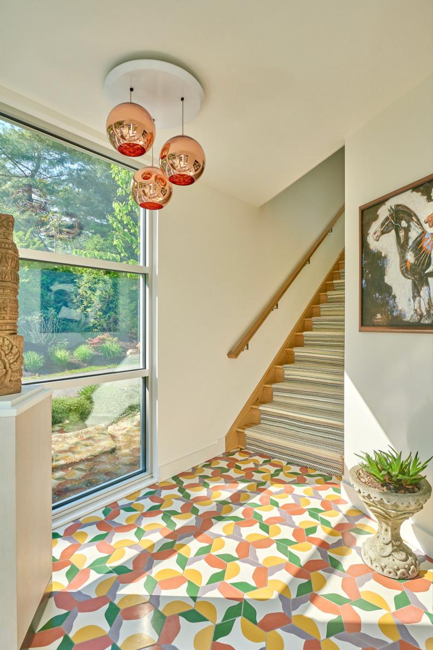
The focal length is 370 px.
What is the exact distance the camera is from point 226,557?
2.05 m

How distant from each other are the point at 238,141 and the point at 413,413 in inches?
84.5

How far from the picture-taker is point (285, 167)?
3.10m

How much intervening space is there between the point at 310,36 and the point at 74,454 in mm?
2747

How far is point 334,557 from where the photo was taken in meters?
2.05

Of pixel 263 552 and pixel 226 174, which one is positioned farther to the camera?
pixel 226 174

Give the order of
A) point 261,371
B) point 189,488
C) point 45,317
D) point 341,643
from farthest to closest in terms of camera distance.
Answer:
point 261,371 → point 189,488 → point 45,317 → point 341,643

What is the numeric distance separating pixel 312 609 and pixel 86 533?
138 centimetres

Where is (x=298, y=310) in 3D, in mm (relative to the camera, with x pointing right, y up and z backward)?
(1067, 186, -4836)

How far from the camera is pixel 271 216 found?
4.25 meters

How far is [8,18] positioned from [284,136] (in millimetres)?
1718

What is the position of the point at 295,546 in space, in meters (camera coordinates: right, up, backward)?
(0.46, -1.29, -2.16)

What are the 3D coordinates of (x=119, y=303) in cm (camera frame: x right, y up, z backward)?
(-73, 16, -277)

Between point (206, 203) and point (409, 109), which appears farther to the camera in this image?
point (206, 203)

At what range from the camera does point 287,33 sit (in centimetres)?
168

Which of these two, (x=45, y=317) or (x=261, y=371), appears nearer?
(x=45, y=317)

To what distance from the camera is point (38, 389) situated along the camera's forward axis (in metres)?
1.65

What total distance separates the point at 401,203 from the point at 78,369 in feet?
7.65

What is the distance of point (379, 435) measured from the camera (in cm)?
242

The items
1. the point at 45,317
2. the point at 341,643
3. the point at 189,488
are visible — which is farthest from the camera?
the point at 189,488

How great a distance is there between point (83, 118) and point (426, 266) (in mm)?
2242

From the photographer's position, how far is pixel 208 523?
2.38 metres

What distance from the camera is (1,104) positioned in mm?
2113
